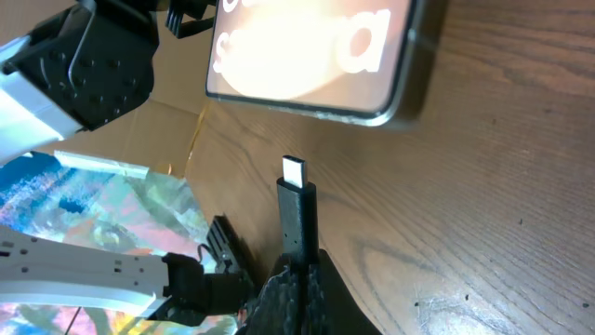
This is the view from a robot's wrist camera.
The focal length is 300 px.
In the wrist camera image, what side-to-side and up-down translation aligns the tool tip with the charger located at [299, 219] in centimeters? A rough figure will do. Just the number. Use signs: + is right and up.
+0, +2
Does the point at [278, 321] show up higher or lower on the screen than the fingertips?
lower
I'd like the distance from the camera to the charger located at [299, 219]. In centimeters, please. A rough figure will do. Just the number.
8
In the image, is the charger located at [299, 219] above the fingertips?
yes
